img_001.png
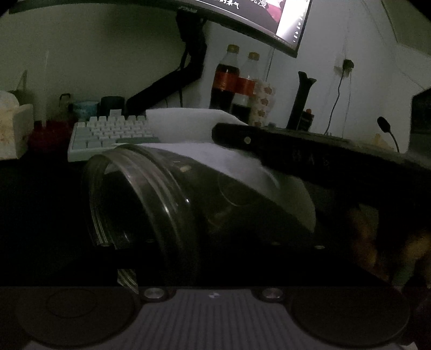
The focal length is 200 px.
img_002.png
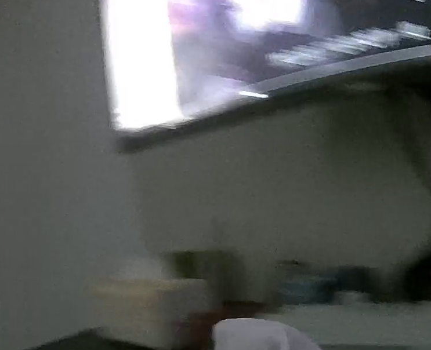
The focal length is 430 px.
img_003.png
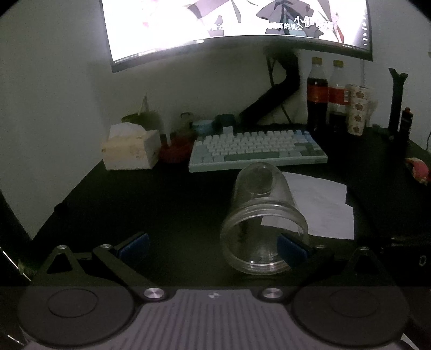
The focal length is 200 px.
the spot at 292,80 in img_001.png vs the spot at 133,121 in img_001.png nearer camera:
The spot at 133,121 in img_001.png
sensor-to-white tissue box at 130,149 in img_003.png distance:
45 cm
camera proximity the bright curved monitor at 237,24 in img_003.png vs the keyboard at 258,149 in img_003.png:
The bright curved monitor
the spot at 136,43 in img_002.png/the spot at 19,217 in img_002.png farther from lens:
The spot at 19,217 in img_002.png
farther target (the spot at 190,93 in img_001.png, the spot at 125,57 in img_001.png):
The spot at 190,93 in img_001.png
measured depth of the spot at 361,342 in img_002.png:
36 cm
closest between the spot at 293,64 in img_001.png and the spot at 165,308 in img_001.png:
The spot at 165,308 in img_001.png
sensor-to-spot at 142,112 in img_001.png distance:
51 cm
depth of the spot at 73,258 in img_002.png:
103 cm
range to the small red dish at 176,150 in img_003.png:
48 cm
